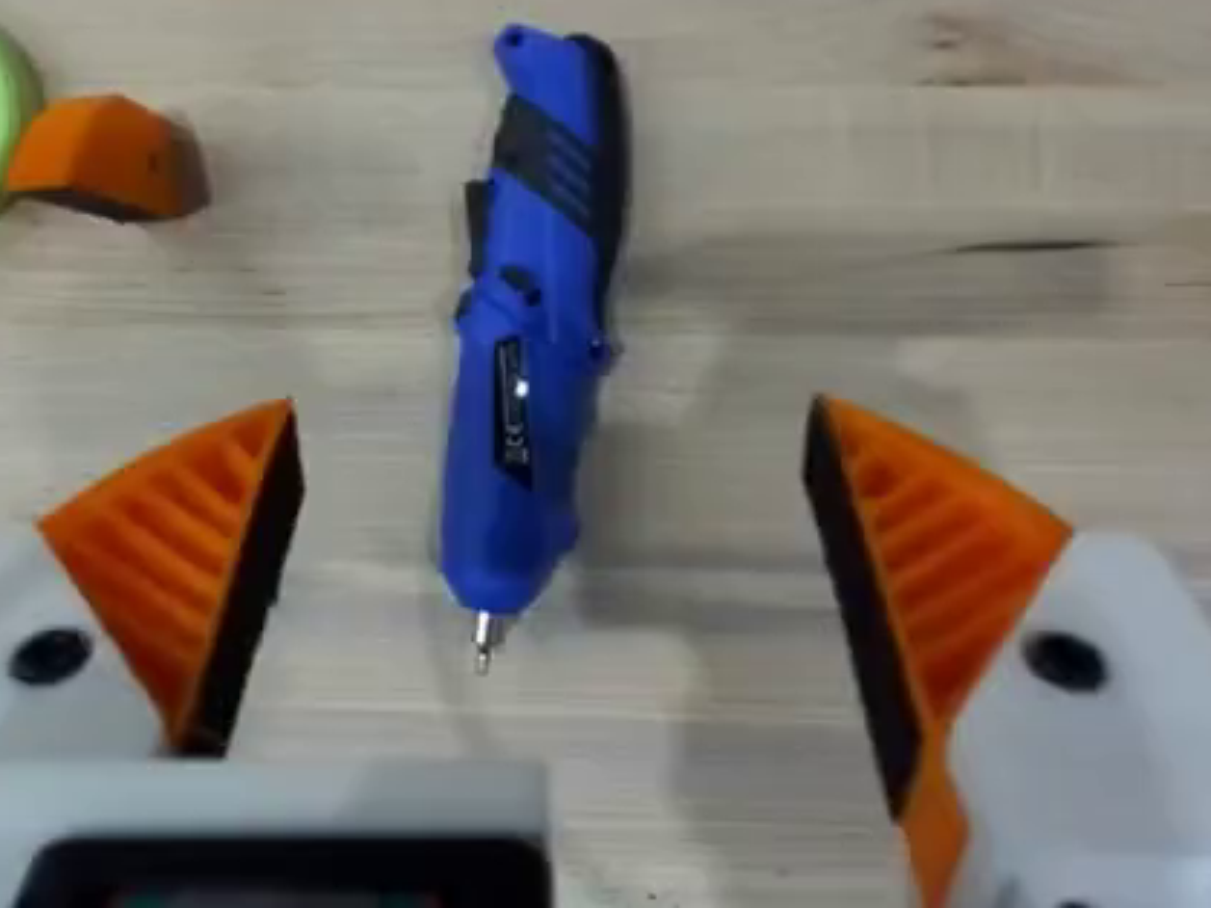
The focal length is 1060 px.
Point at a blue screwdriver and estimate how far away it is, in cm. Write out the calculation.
Position in the image: (547, 209)
Edge pixels: (511, 619), (559, 40)
Span in the image = √((559 - 511)² + (619 - 40)²) = 581 px
Actual span ≈ 19.8 cm
Distance from the camera = focal length × actual span / span in the image = 1060 × 19.8 / 581 = 36.1 cm
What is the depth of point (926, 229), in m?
0.387
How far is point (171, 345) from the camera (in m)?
0.403
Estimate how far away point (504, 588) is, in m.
0.359
